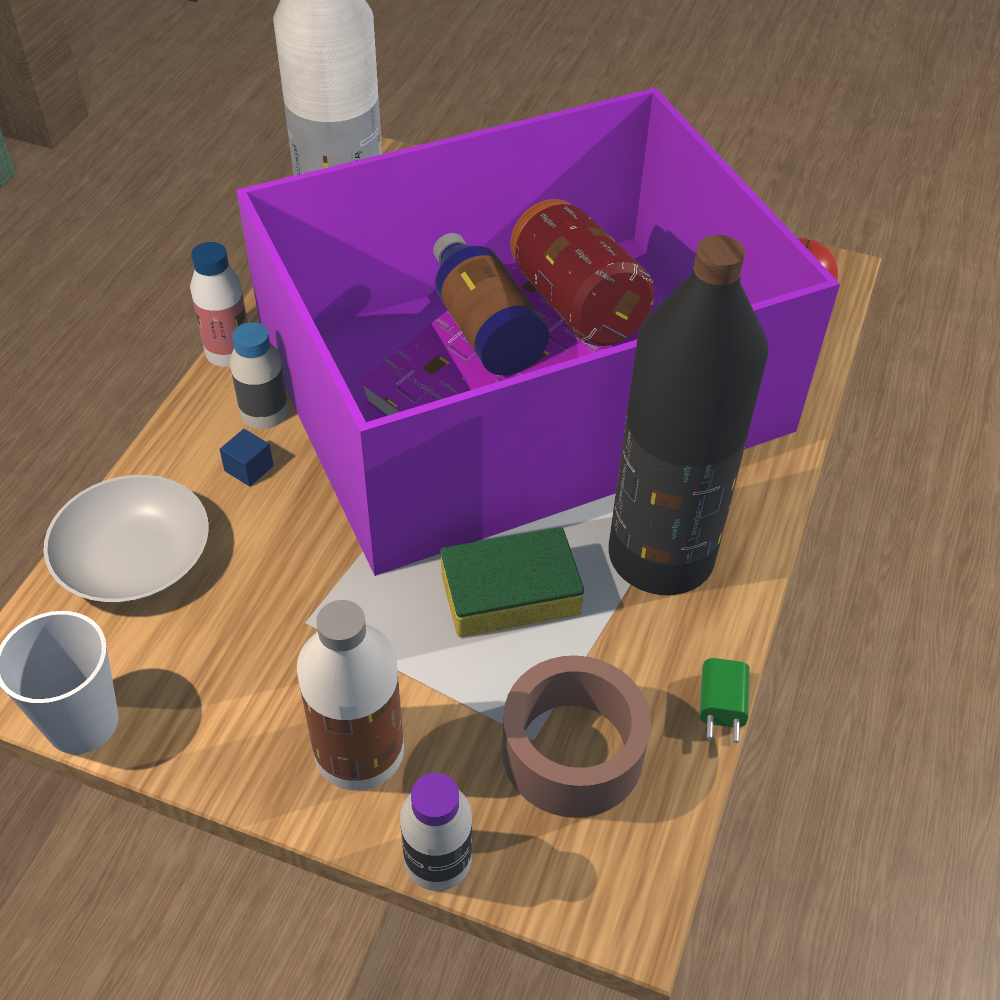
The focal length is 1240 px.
In camera coordinates, the bowl at (x=126, y=538) has a depth of 40 inches.
When the spot at (x=913, y=52) and the spot at (x=643, y=514) are compared by camera distance, the farther is the spot at (x=913, y=52).
In this photo, of the spot at (x=568, y=191) and the spot at (x=738, y=461), the one closer to the camera is the spot at (x=738, y=461).
The sponge at (x=511, y=581) appears at a camera distance of 37 inches.
From the lens, the bottle at (x=216, y=301) is about 43 inches away.
The vector from the sponge at (x=511, y=581) to the bowl at (x=126, y=538) has a length of 13 inches.
